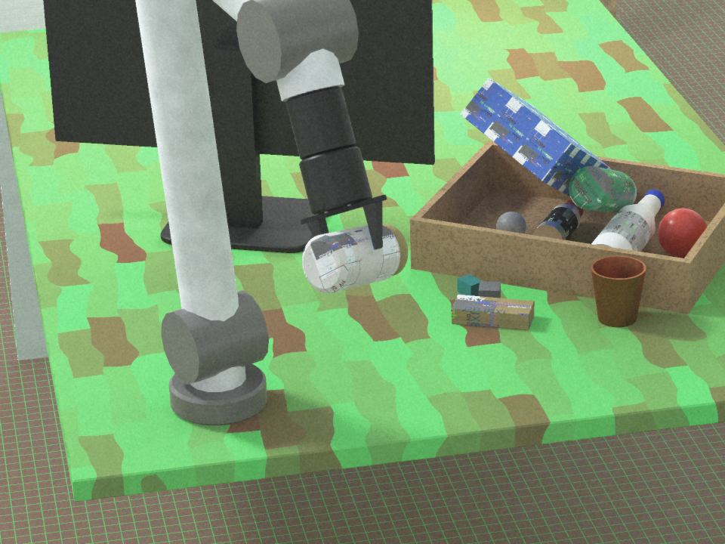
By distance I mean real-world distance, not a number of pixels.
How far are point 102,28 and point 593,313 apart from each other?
31.94 inches

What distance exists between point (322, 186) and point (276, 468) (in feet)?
1.473

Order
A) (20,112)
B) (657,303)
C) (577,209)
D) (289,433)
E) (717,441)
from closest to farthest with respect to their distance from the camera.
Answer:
1. (289,433)
2. (657,303)
3. (577,209)
4. (20,112)
5. (717,441)

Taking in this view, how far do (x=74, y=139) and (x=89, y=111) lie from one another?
52 mm

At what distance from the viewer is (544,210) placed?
3.588 metres

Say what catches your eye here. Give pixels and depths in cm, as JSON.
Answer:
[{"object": "ball", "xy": [511, 222], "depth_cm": 346.8}, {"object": "box", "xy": [493, 312], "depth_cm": 325.1}]

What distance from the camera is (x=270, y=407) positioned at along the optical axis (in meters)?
3.079

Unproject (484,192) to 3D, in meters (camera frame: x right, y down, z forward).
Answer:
(0.180, -0.117, 3.629)

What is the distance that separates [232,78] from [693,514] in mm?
1162

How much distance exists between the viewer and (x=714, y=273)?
11.078 feet

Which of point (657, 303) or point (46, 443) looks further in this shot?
point (46, 443)

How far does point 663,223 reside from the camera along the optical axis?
3.410 metres

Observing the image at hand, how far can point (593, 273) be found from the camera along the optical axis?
3.230 meters

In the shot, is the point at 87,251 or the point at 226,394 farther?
the point at 87,251

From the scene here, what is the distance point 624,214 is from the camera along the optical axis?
342.4cm

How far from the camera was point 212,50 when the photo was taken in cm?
343.5

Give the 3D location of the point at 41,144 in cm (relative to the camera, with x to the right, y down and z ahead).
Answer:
(-50.5, -20.0, 387.3)

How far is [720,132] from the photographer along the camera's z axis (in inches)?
217.55
